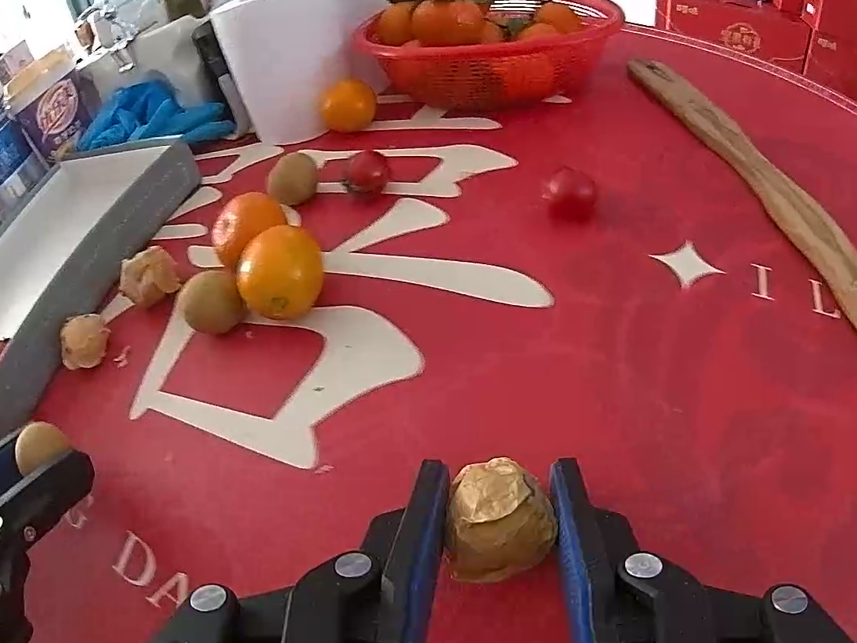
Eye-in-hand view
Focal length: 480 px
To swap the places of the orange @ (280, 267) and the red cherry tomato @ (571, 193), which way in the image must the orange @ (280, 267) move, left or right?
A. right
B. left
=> A
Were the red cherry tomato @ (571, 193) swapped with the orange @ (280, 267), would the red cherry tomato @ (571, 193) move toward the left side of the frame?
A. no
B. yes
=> B
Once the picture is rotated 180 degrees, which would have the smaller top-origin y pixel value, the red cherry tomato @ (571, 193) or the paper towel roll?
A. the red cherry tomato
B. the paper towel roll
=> A
